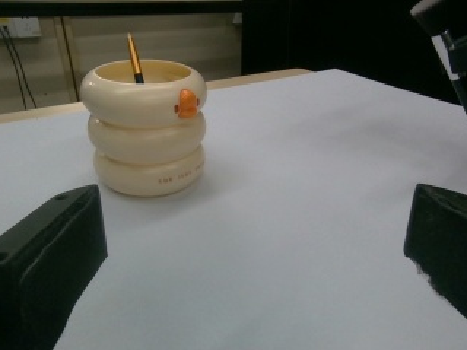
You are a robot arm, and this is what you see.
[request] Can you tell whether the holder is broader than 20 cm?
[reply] No.
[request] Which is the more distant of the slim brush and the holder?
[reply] The slim brush is deeper.
